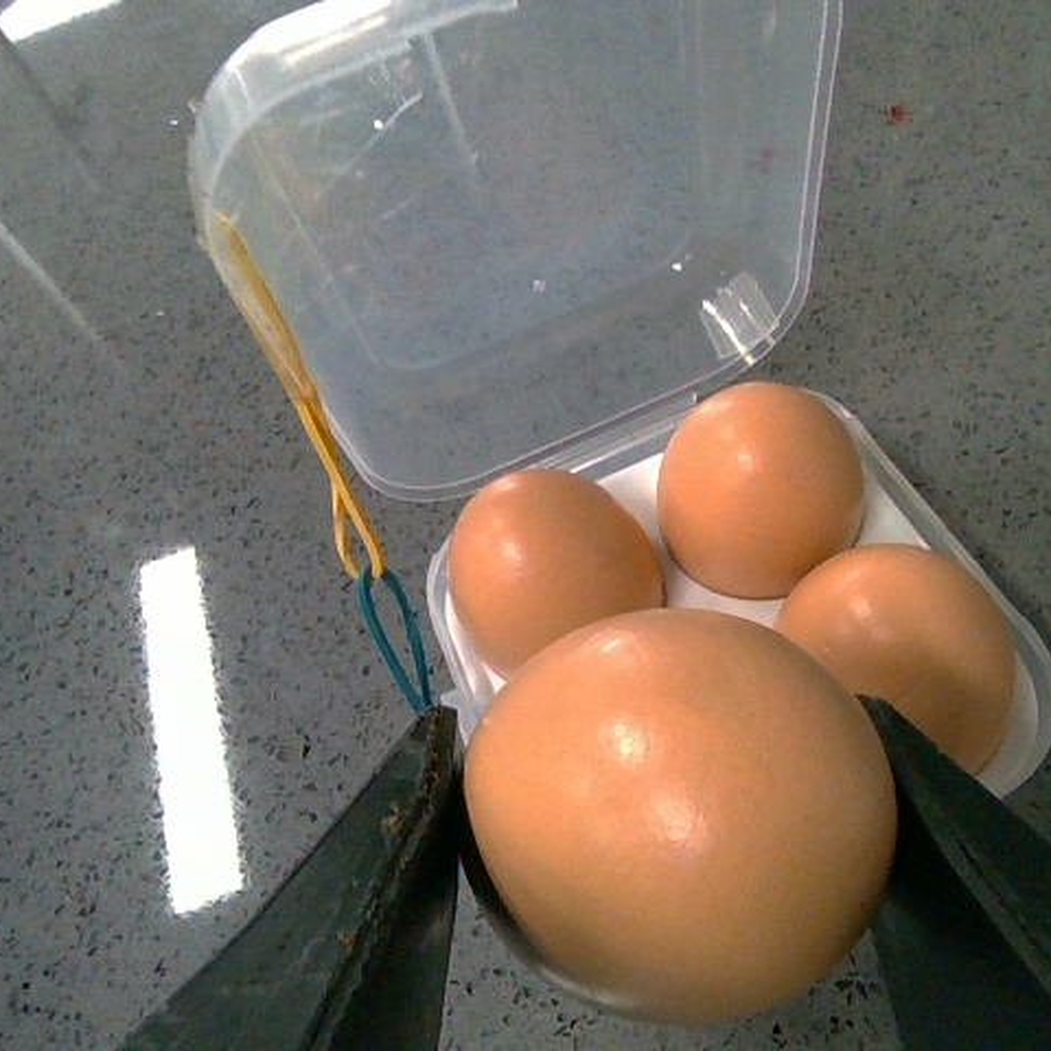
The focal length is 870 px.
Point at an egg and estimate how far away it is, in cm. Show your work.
Position in the image: (679, 809)
Endpoints: (572, 633), (803, 992)
Size in the image = sqrt((803 - 572)^2 + (992 - 633)^2) = 427 px
True size ≈ 3.9 cm
Distance = focal length * true size / size in the image = 870 * 3.9 / 427 = 7.9 cm
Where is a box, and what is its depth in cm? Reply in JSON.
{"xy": [1036, 706], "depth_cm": 14.3}
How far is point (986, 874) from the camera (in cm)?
7.1
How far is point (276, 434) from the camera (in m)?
0.274
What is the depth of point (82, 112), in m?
0.434
